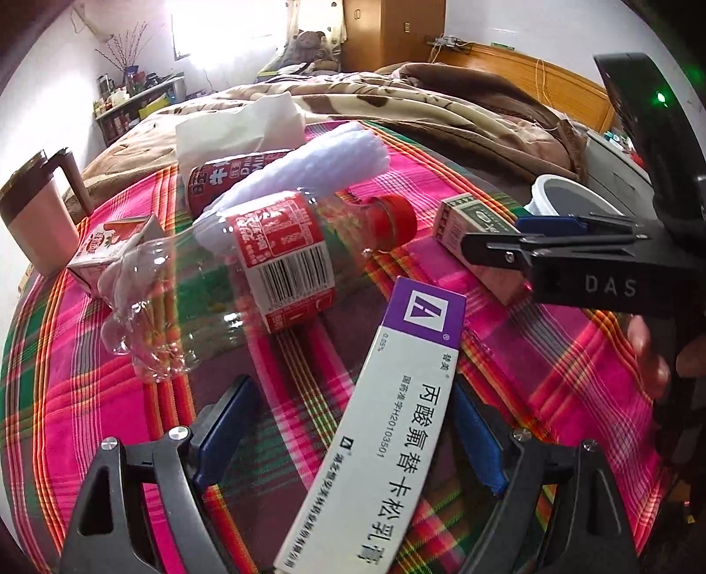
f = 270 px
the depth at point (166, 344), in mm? 94
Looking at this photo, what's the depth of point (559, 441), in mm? 91
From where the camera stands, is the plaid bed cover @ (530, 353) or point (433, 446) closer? point (433, 446)
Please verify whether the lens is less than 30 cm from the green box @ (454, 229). yes
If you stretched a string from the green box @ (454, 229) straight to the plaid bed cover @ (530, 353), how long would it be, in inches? 3.3
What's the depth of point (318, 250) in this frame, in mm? 100
